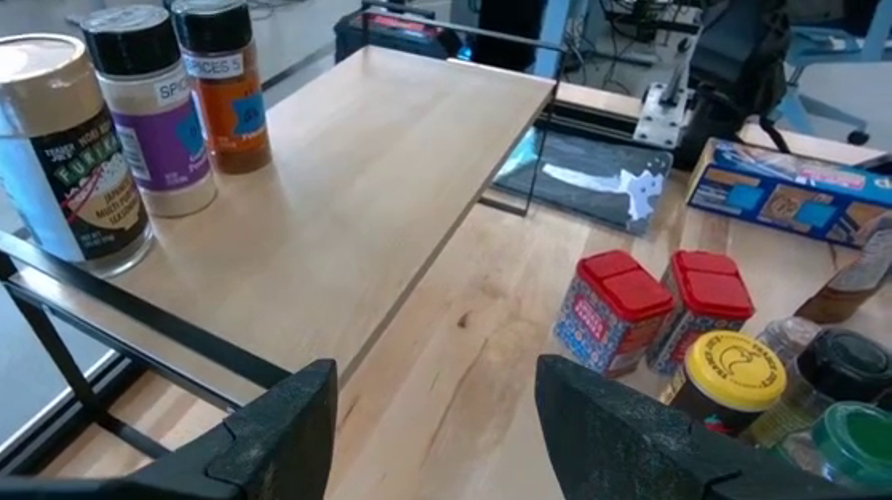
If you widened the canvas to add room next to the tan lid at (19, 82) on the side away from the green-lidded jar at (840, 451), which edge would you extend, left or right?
left
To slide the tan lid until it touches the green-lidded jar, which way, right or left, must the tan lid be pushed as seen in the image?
right
